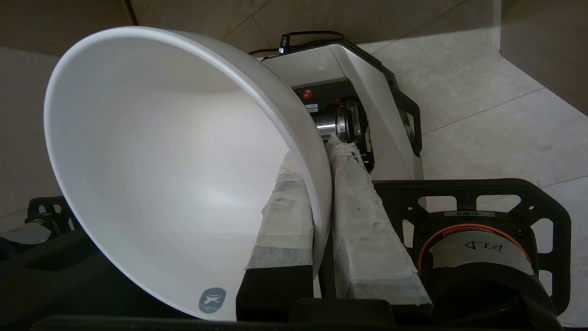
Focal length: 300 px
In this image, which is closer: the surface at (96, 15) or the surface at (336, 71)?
surface at (336, 71)
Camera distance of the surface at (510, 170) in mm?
1041
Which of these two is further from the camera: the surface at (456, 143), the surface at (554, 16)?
surface at (456, 143)
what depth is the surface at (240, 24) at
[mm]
1099
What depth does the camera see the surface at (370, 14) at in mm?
947
